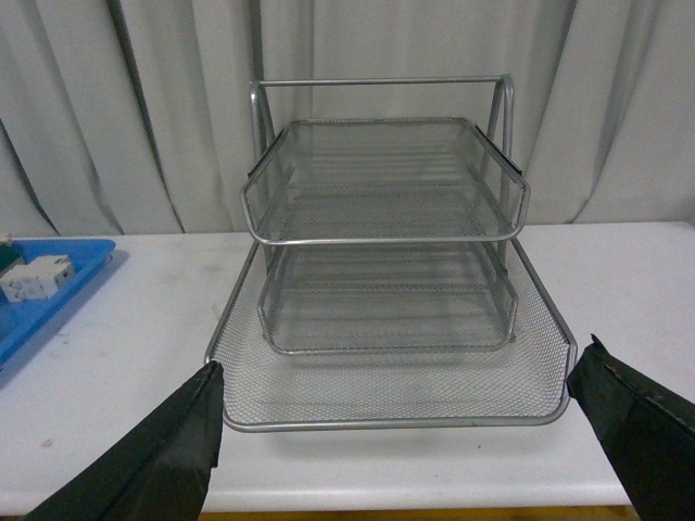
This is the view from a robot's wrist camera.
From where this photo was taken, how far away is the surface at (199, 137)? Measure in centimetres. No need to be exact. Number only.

64

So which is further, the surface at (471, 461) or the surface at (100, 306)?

surface at (100, 306)

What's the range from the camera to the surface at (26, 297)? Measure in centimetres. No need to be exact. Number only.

60

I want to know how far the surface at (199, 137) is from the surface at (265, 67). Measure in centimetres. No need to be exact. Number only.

15

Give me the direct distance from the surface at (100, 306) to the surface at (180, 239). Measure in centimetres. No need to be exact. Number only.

20

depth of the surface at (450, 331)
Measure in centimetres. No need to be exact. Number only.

52

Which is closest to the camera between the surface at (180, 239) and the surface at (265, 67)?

surface at (265, 67)

